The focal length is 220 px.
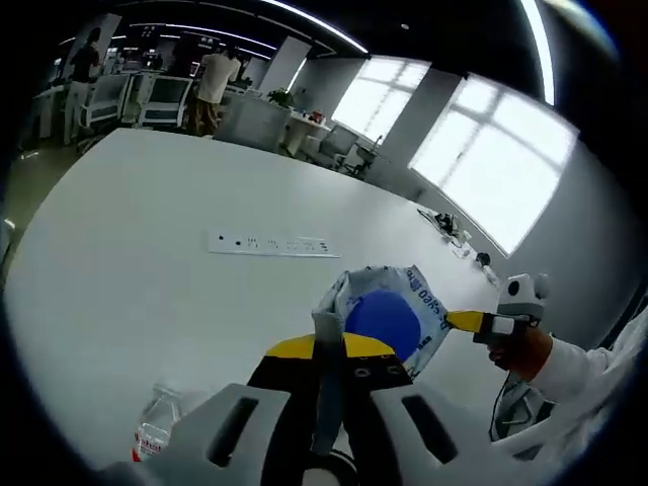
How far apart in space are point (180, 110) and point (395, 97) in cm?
307.0

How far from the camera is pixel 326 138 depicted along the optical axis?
2.841 metres

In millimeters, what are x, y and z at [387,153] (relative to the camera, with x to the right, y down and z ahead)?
(823, -1279, 2865)

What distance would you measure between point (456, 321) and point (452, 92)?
312.6cm

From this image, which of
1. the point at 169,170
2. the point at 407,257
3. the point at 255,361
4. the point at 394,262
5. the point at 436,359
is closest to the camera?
the point at 255,361

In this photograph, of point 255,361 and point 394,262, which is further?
point 394,262

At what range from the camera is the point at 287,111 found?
4.206 feet

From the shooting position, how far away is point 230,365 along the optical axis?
0.653ft

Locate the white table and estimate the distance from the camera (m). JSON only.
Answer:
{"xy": [151, 264], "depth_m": 0.229}

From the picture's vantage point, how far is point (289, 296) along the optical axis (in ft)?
1.087

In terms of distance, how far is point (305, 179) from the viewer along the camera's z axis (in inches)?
30.22

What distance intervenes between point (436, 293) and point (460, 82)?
2.993 metres

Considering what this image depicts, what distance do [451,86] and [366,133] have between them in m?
1.677

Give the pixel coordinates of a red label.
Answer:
(157,430)

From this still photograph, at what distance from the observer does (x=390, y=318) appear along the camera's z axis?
180 millimetres

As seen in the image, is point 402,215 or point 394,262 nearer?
point 394,262

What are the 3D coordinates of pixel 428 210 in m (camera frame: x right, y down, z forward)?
(0.817, -0.257, 1.640)

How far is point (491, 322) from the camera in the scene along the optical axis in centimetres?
19.8

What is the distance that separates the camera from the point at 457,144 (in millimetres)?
2093
